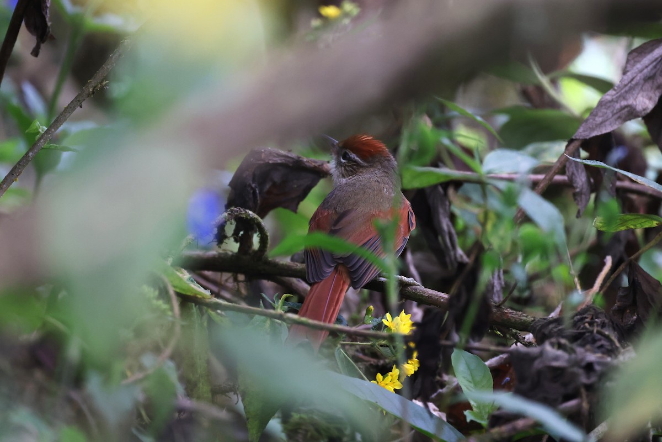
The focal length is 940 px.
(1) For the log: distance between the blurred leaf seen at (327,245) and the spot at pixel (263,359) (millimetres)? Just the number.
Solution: 85
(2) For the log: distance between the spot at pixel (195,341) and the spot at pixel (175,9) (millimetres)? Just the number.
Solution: 316
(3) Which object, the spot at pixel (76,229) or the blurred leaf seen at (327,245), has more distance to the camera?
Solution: blurred leaf seen at (327,245)
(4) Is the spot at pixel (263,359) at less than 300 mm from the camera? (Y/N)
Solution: N
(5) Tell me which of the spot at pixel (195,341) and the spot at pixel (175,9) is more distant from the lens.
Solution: spot at pixel (195,341)
